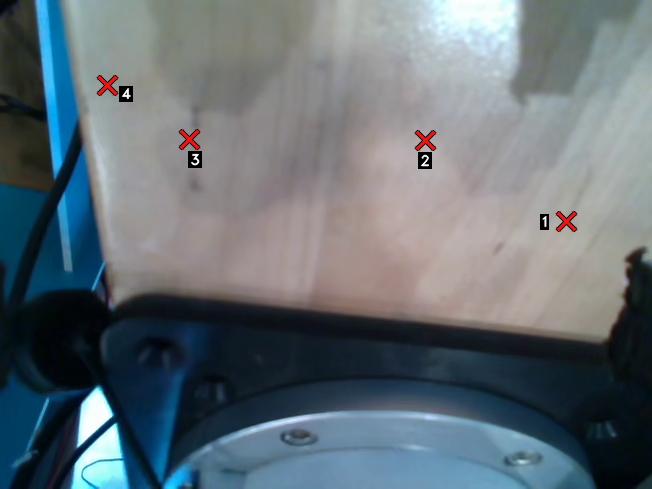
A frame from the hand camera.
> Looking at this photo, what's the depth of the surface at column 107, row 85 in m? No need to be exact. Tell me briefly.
0.10 m or so.
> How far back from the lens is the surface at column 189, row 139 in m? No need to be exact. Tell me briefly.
Around 0.11 m.
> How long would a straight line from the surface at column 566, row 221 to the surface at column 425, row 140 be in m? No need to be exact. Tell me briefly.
roughly 0.03 m
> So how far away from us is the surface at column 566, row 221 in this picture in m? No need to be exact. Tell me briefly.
Close to 0.12 m.
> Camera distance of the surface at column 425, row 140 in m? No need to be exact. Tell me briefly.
Close to 0.11 m.
